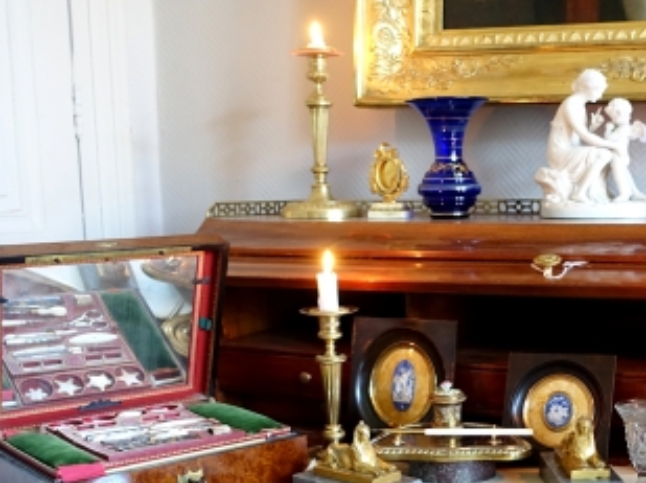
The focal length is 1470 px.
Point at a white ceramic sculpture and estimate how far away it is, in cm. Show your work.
Pixel: (592, 157)
Opposite edges: (590, 70), (592, 216)
Size in pixels = √((592 - 590)² + (216 - 70)²) = 146 px
True size ≈ 18.6 cm
Depth = focal length · true size / size in pixels = 1470 · 18.6 / 146 = 187.3 cm
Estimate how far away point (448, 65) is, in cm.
209.7
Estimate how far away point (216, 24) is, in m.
2.262
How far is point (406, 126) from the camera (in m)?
2.184
